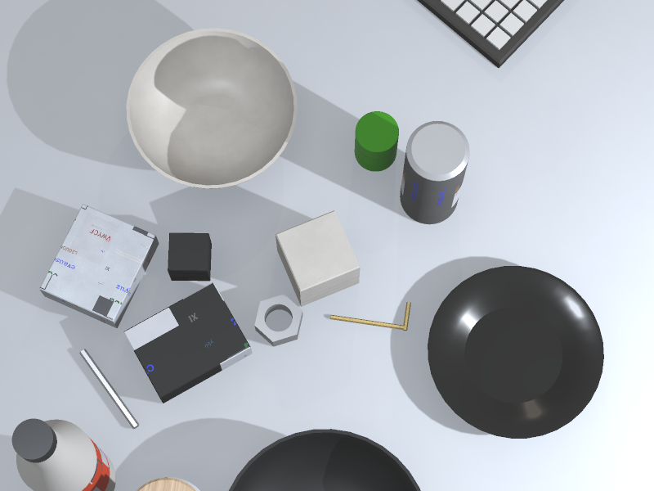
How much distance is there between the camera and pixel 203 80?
1446mm

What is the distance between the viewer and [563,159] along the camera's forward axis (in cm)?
143.2

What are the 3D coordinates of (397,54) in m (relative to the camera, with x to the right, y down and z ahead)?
(0.067, -0.180, 1.461)

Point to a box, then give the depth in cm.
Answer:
(188,342), 135.7 cm

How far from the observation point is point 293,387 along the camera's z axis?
1374mm

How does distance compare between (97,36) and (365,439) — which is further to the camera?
(97,36)

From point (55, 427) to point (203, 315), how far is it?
21.1 cm

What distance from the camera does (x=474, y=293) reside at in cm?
138.2

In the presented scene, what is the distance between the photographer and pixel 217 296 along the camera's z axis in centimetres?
136.9

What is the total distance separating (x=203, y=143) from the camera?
1.43 meters

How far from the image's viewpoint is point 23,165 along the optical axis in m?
1.43

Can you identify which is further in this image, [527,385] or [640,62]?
[640,62]

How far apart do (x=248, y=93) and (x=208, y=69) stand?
0.04 meters

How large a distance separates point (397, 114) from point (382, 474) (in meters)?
0.34

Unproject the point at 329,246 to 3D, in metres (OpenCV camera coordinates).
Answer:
(0.002, 0.001, 1.351)

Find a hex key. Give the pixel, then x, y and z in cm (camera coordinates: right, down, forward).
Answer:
(378, 323), at (4.6, 7.0, 138.6)

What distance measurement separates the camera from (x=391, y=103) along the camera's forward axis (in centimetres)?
144.7

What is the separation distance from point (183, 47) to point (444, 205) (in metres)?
0.28
